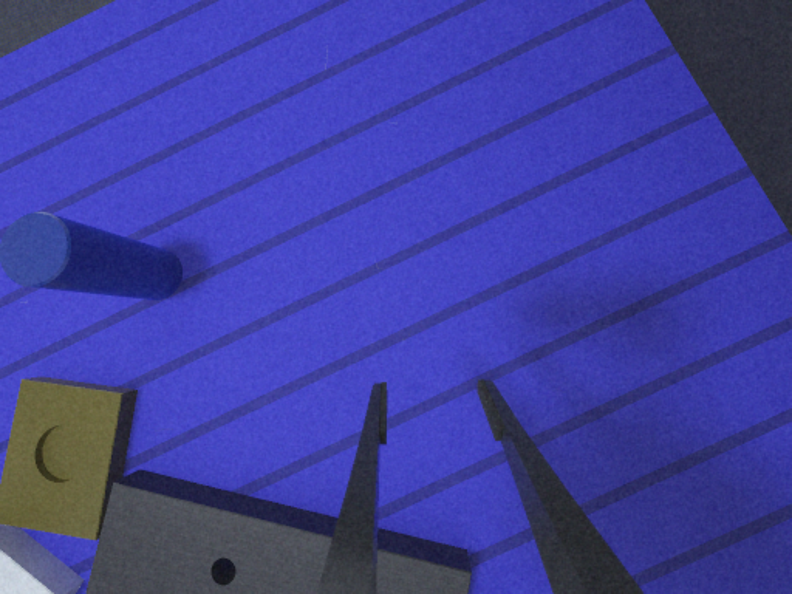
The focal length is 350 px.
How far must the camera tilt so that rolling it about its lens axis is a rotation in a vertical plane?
84 deg

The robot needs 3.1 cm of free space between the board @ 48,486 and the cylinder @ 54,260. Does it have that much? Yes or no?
yes

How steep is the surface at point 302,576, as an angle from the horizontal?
0 deg

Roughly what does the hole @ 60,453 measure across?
3.0 cm

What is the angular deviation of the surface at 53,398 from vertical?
90 deg

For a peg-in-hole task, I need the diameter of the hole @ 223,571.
1.2 cm

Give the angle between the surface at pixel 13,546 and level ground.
89 deg

